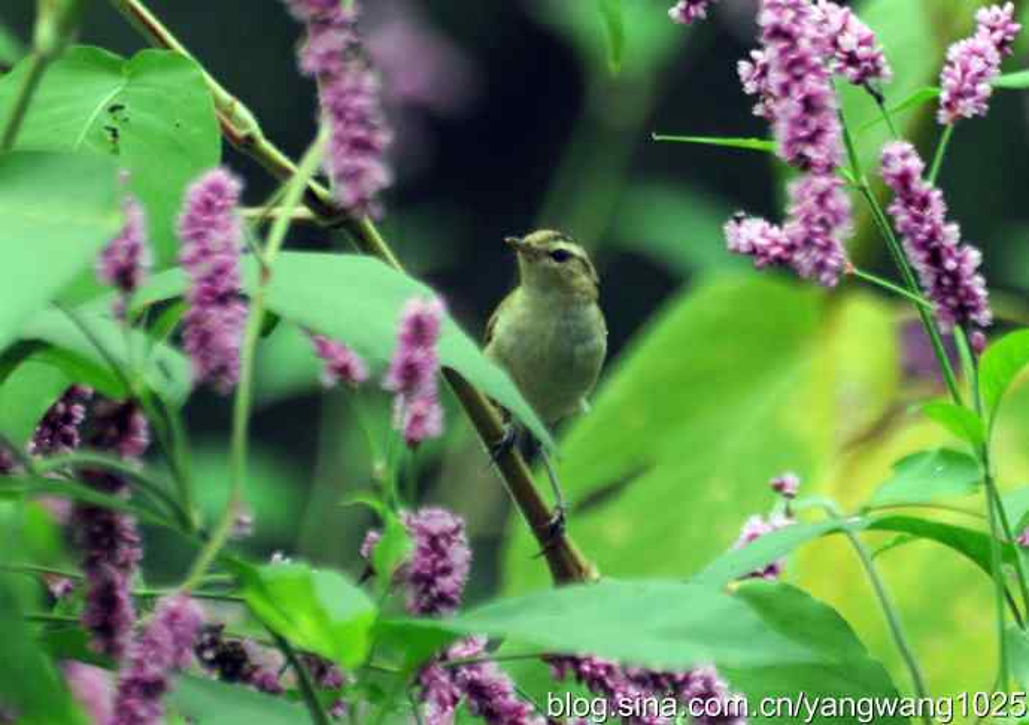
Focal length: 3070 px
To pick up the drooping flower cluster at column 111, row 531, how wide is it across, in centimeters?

1.9 centimeters

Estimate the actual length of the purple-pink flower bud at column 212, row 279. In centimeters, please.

6.2 centimeters

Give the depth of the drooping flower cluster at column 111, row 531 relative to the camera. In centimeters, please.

87.6 centimeters

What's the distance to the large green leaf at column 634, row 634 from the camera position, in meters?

0.836 meters

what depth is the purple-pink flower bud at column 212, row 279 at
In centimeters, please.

86.5 centimeters

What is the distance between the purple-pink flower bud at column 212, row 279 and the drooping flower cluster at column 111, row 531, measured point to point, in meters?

0.078 meters

